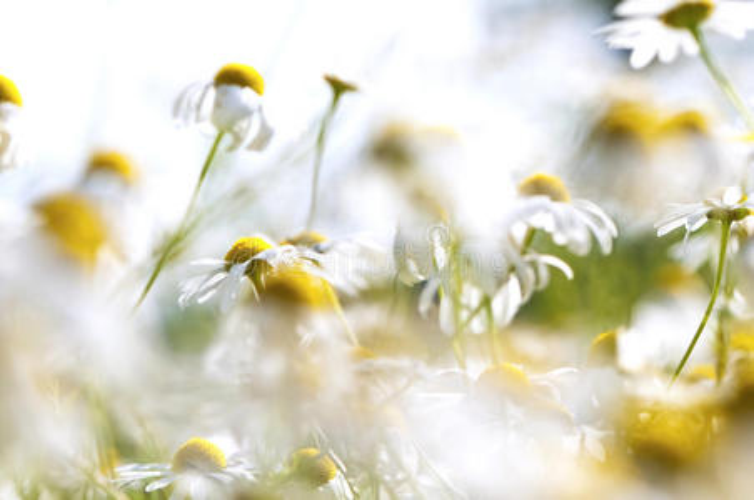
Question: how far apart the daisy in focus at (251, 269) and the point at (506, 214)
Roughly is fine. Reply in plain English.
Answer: The direct distance between the daisy in focus at (251, 269) and the point at (506, 214) works out to 4 cm.

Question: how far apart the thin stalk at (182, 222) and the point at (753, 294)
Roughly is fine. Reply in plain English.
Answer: The direct distance between the thin stalk at (182, 222) and the point at (753, 294) works out to 10 cm.

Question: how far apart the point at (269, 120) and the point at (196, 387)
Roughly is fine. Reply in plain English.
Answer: The direct distance between the point at (269, 120) and the point at (196, 387) works out to 7 cm.

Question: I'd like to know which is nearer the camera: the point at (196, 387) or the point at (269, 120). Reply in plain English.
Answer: Between the point at (269, 120) and the point at (196, 387), the nearer to the camera turns out to be the point at (196, 387).

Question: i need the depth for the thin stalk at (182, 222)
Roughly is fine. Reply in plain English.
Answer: The scene depth at the thin stalk at (182, 222) is 21 cm.

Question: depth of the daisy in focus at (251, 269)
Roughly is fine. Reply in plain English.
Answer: The range from the camera to the daisy in focus at (251, 269) is 21 cm.

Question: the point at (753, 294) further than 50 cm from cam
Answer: No.

